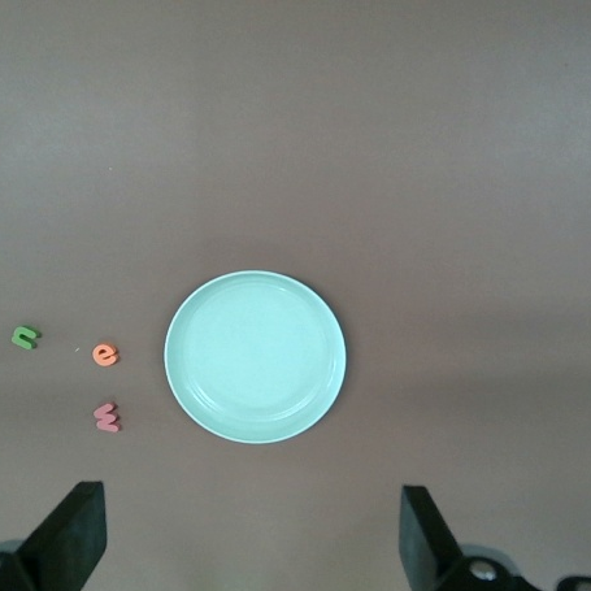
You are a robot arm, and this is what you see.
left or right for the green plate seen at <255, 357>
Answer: Left.
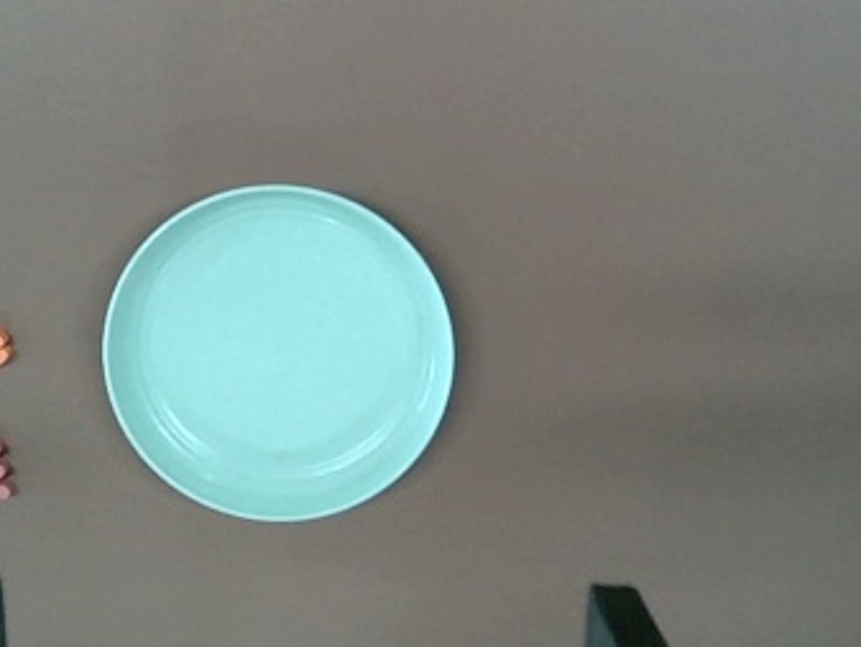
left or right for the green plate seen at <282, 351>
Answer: Left.
